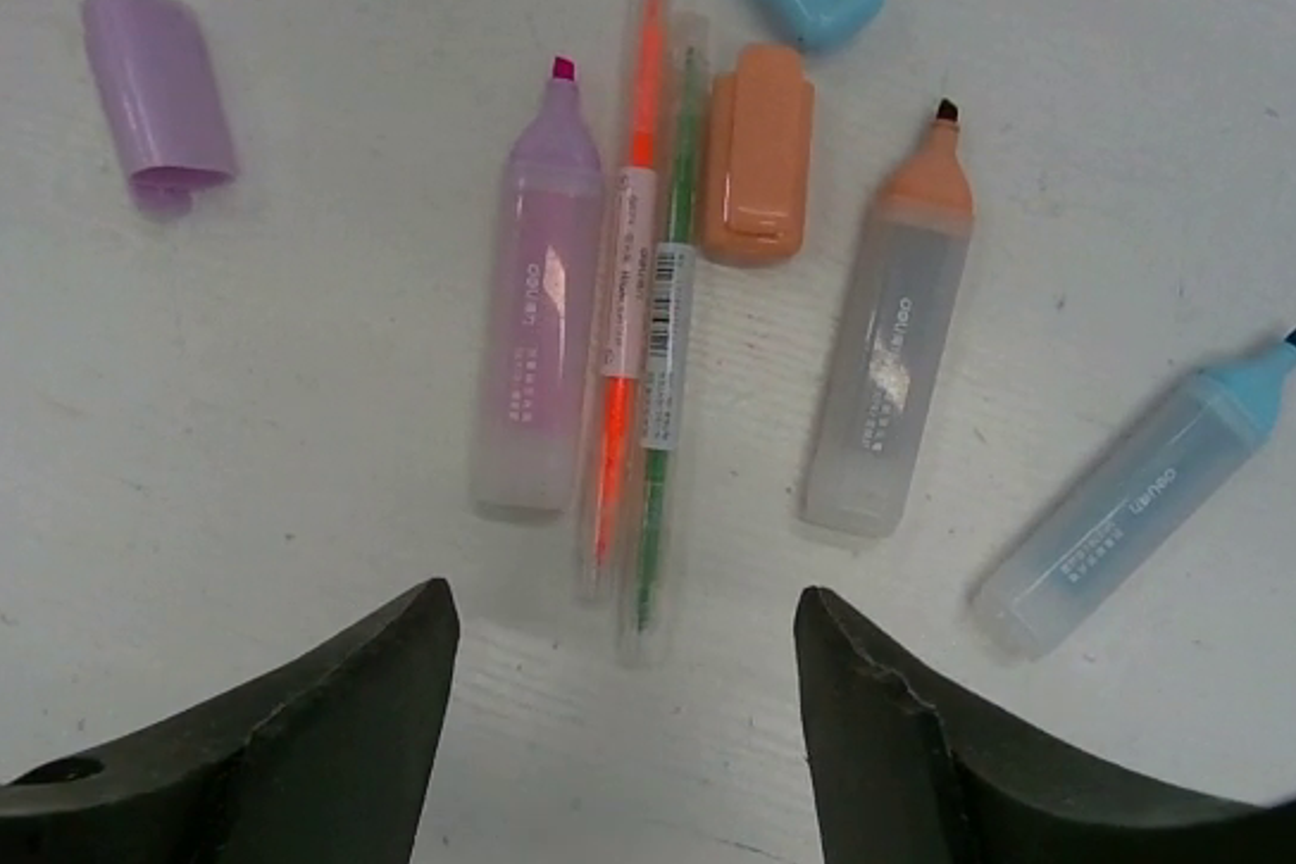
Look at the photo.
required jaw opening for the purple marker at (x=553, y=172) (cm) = 2.2
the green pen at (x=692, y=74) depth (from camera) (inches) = 8.6
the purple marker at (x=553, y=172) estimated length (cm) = 10.4
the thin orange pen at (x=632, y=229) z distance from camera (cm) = 21.8
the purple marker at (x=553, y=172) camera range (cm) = 21.2
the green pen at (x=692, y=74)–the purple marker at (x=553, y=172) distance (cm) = 4.2
